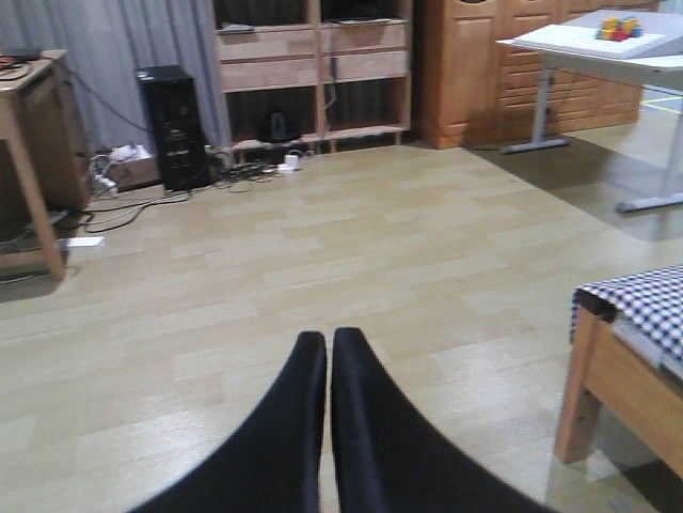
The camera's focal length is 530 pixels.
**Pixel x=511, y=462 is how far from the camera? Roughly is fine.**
Close to 112 centimeters.

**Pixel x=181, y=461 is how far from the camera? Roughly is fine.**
Close to 127 centimeters.

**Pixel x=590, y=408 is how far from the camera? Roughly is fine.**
Close to 105 centimeters.

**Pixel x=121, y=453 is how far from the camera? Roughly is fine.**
Close to 129 centimeters.

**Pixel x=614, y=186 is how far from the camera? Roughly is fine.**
Close to 241 centimeters.

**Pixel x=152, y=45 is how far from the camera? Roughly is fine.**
Close to 326 centimeters.

